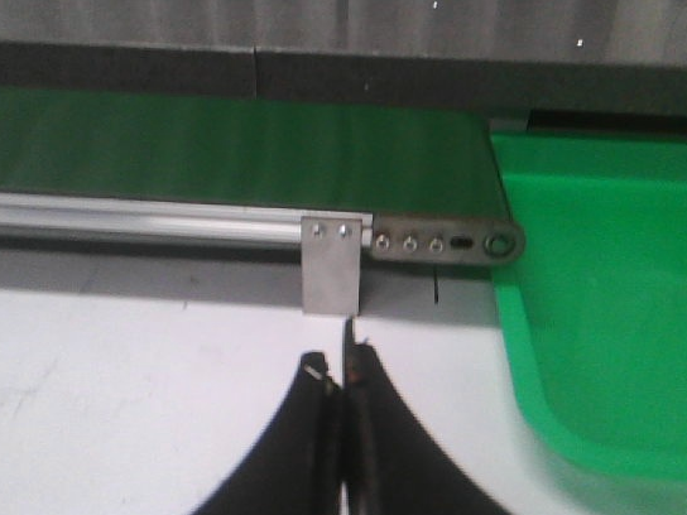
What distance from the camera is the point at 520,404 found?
0.925 feet

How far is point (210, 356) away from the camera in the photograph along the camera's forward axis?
0.35 metres

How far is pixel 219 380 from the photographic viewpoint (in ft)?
1.09

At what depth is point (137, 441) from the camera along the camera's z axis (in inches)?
11.86

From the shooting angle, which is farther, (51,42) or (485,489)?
(51,42)

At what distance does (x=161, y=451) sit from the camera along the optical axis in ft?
0.97

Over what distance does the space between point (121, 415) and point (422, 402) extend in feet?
0.49

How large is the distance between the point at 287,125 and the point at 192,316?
148 millimetres

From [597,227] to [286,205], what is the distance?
0.824ft

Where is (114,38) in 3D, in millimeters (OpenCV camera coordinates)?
(-189, -181, 504)

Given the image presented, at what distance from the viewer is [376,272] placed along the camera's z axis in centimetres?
40.9

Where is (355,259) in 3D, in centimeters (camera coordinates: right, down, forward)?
(0.7, 0.1, 35.0)

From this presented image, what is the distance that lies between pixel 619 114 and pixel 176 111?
347 millimetres

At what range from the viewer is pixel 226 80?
501 mm

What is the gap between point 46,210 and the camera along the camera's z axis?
348 mm

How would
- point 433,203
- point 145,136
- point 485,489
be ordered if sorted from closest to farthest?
1. point 485,489
2. point 433,203
3. point 145,136

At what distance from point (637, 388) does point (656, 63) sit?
26.8 cm

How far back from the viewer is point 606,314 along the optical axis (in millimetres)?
382

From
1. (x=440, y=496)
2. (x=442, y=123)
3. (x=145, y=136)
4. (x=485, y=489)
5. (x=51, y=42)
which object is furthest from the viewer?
(x=51, y=42)

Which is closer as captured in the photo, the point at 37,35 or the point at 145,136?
the point at 145,136

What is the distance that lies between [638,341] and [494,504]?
331 mm

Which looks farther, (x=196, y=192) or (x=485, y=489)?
(x=196, y=192)

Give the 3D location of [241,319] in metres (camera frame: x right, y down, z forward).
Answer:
(-0.061, 0.037, 0.371)
